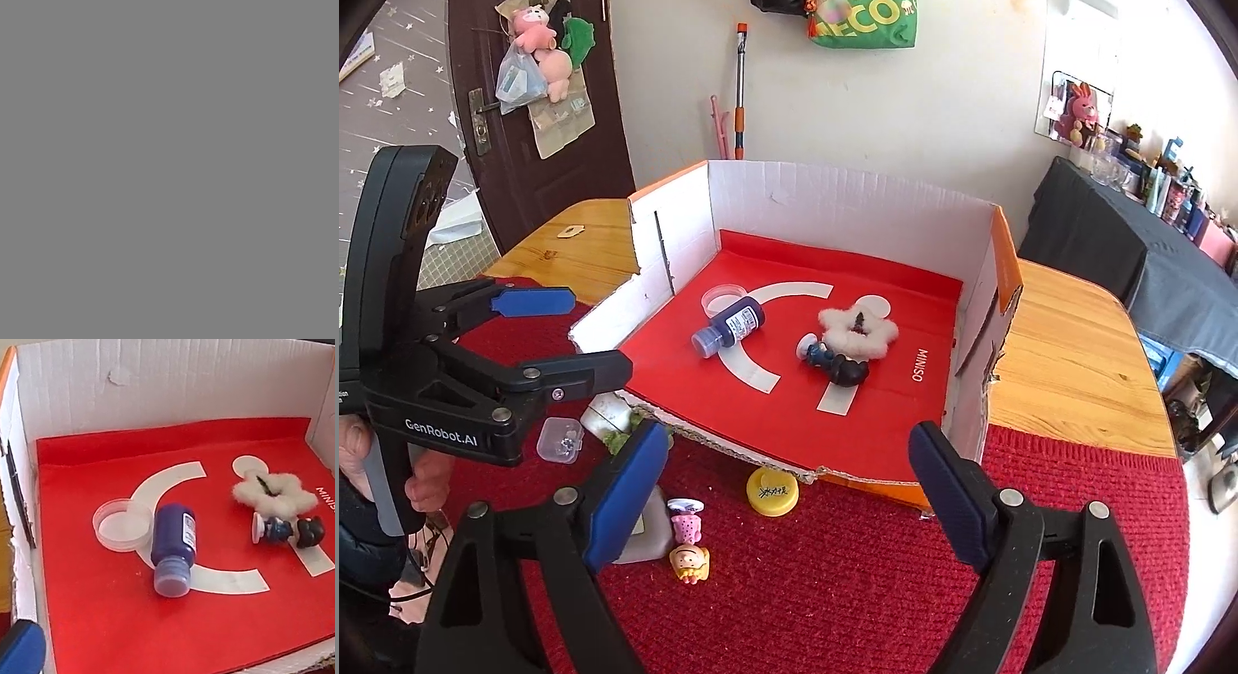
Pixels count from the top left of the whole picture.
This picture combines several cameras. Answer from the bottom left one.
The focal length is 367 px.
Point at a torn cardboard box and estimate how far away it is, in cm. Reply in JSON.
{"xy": [167, 372], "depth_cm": 27.2}
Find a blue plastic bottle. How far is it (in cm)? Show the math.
Position in the image: (171, 548)
Opposite edges: (151, 550), (195, 551)
Apparent span = sqrt((195 - 151)^2 + (551 - 550)^2) = 44 px
Physical span: about 2.6 cm
Depth = focal length * physical span / apparent span = 367 * 2.6 / 44 = 21.7 cm
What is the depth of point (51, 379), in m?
0.240
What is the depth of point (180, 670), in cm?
17.7
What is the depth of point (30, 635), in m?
0.095
